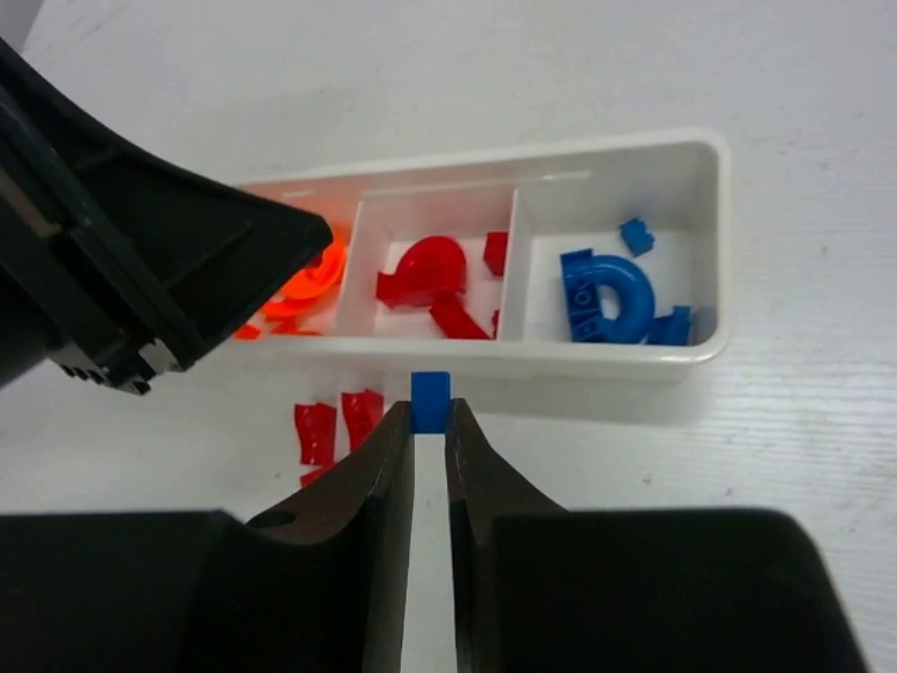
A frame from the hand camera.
What depth does the camera see the small blue brick at pixel x=430, y=386 at in m? Roughly is fine. Answer: 0.14
How far from the small blue brick at pixel x=430, y=386 is the white three-compartment tray at pixel x=562, y=196 in m? Roughly is fine. Answer: 0.16
How far does the camera sit from the white three-compartment tray in m? Roughly is fine. Answer: 0.26
